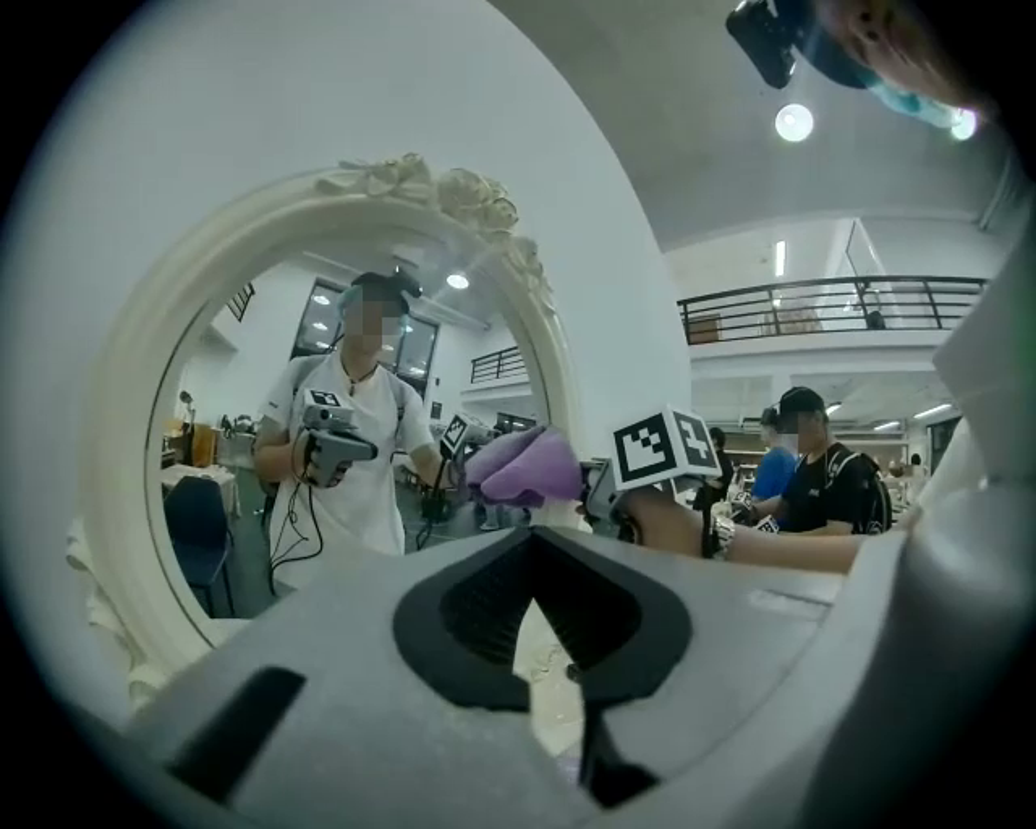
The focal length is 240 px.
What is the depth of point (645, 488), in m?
0.214
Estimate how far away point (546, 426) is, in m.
0.364
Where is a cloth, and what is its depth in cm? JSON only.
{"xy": [526, 465], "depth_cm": 29.2}
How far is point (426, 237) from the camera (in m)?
0.226
